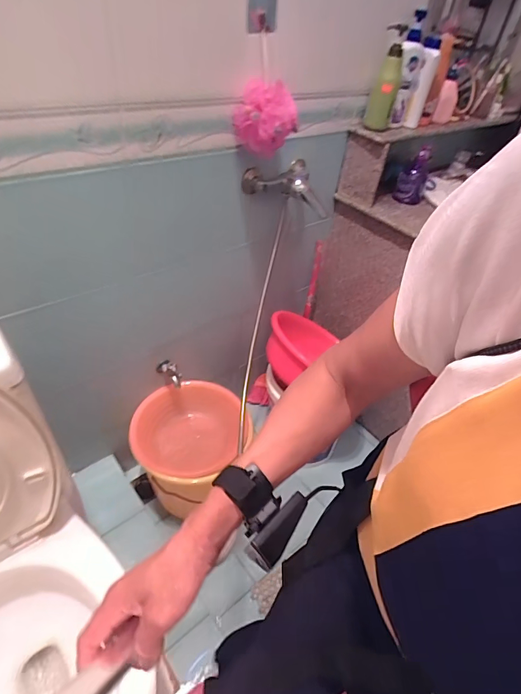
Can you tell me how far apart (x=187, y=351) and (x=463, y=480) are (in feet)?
3.904

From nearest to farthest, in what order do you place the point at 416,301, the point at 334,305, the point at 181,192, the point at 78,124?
1. the point at 416,301
2. the point at 78,124
3. the point at 181,192
4. the point at 334,305

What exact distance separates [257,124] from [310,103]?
20.6cm

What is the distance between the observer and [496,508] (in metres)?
0.197

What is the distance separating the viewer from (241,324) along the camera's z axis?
136.7cm

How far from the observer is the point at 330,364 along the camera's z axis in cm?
37.5

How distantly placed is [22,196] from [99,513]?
2.931 ft

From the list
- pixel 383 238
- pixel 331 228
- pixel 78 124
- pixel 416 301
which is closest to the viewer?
pixel 416 301

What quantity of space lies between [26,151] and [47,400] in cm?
70.9

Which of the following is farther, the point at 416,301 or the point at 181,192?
the point at 181,192

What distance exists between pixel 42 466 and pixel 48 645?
41.9 centimetres

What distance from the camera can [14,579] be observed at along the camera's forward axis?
654mm

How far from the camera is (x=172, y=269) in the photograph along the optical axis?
1.081m

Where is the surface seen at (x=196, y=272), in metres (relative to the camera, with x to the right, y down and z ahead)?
(-0.181, -0.211, 1.120)

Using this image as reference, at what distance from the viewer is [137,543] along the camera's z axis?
1.125 metres

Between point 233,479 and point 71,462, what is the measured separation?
1033 millimetres

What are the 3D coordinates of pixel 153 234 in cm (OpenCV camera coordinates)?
(-26.2, -27.5, 96.8)

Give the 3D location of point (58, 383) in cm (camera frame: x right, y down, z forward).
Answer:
(-58.5, 10.5, 114.3)

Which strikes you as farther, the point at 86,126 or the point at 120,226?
the point at 120,226

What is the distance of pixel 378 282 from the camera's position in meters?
1.242

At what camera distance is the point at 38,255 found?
0.904m

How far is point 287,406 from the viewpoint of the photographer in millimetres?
379

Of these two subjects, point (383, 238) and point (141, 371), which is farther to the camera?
point (141, 371)
